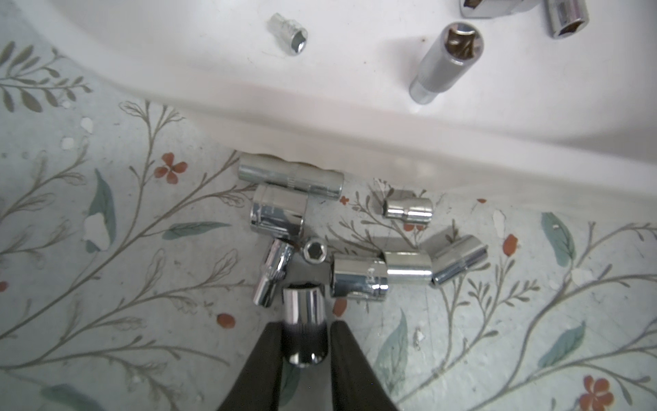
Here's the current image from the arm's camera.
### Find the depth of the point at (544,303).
That's 10.2 centimetres.

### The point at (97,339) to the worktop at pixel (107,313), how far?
Roughly 1.0 centimetres.

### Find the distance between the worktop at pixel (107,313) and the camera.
About 9.6 centimetres from the camera.

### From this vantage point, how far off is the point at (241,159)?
The point at (241,159) sits about 10.3 centimetres away.

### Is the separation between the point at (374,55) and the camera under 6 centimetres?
no

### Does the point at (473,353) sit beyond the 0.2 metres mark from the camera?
no

